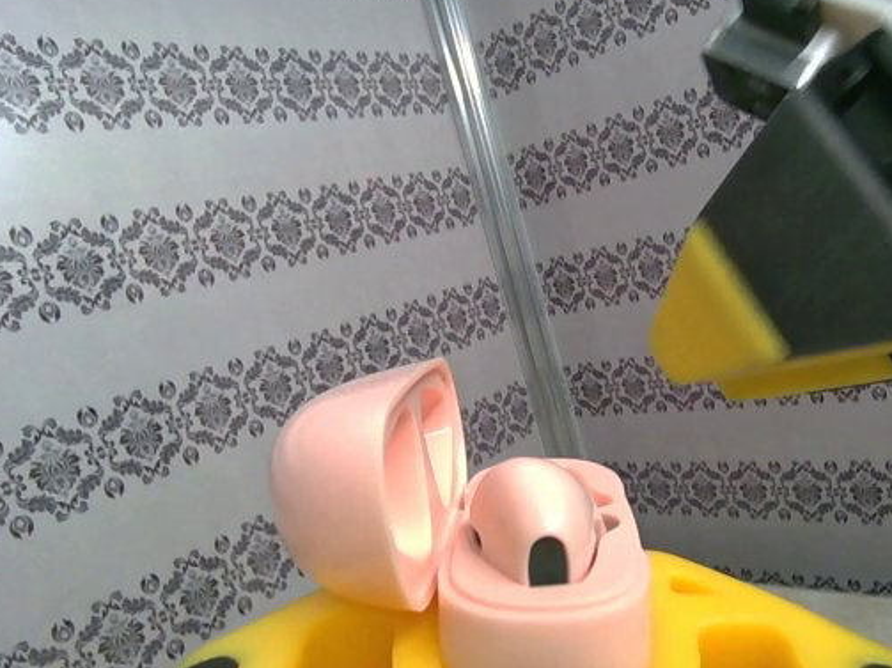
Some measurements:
### Relative position in the image: is the lid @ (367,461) right or left of the pale pink earbud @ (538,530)?
left

### Would the pale pink earbud turn out narrow enough for fingers spreading to 0.03 m?
yes

